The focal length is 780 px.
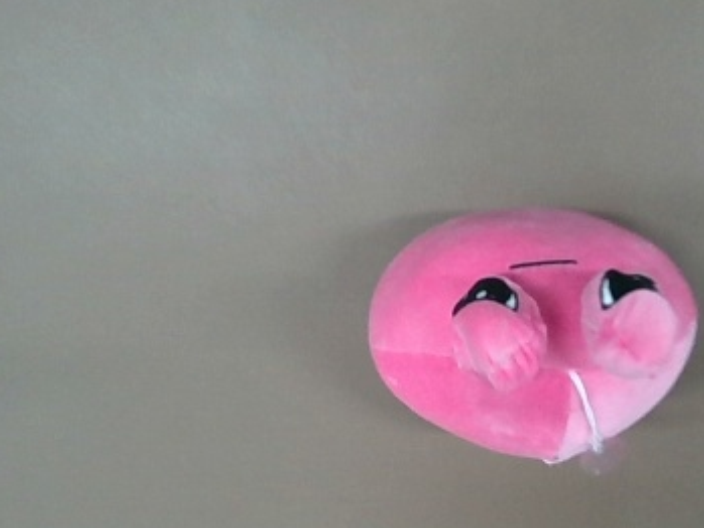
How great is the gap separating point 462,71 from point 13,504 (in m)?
0.450

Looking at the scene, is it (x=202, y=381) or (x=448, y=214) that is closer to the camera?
(x=448, y=214)

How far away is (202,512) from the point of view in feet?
1.908

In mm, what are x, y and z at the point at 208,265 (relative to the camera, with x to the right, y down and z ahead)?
(-95, 1, 551)

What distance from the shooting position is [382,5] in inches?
20.01

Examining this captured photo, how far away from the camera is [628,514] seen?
21.07 inches

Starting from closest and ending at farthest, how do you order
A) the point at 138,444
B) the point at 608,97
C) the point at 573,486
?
the point at 608,97, the point at 573,486, the point at 138,444

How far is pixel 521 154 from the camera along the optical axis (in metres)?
0.509

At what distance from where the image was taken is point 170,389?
57.0 centimetres

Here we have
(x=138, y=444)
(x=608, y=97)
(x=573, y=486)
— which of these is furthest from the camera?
(x=138, y=444)

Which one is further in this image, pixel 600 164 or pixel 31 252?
pixel 31 252

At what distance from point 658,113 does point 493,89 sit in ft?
0.357

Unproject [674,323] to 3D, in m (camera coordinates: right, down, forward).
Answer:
(0.148, 0.027, 0.343)

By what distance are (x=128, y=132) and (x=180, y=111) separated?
0.038 m

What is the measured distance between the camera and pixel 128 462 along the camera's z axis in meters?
0.583

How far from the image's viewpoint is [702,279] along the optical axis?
50.3 cm

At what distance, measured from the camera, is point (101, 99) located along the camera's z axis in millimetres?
544

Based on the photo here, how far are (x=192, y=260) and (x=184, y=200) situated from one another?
0.134 ft

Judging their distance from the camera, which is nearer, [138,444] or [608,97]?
[608,97]

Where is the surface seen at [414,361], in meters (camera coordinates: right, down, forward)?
(0.034, 0.053, 0.424)

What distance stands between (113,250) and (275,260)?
0.110 metres

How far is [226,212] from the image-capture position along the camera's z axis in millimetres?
544

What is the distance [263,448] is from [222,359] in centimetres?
7.0
